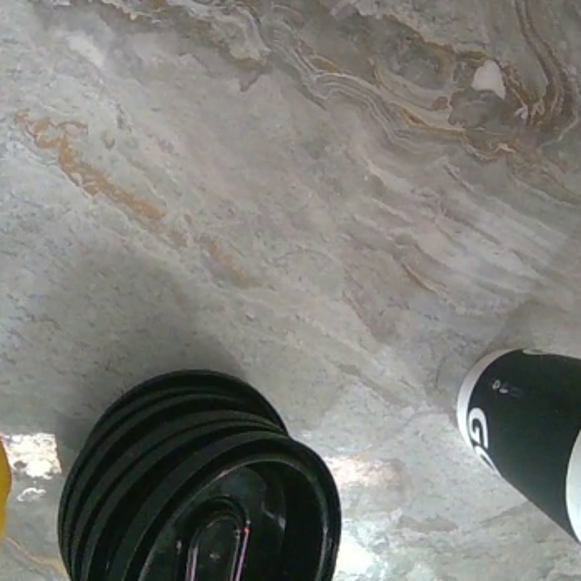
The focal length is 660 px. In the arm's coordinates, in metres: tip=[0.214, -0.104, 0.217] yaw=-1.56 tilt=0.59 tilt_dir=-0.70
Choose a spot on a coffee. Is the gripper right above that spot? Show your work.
Coffee: at (580, 440)
Spot straight below the gripper: (140, 290)
Offset right in the image ~ 0.155 m
Offset up in the image ~ -0.056 m
Image right, in the arm's axes = (cos(yaw), sin(yaw)) = (cos(-1.56), sin(-1.56)) = (0.011, -1.000)
Image up, in the arm's axes = (-sin(yaw), cos(yaw)) = (1.000, 0.011)
Move = offset right * image right + offset up * image up = 0.155 * (0.011, -1.000) + (-0.056) * (1.000, 0.011) = (-0.054, -0.156) m
Target = tip + move = (0.214, -0.104) + (-0.054, -0.156) = (0.160, -0.260) m
Length of the move = sqrt((-0.054)**2 + (-0.156)**2) = 0.165 m
Lined up (within 0.02 m)? 0.165 >= 0.02, so no
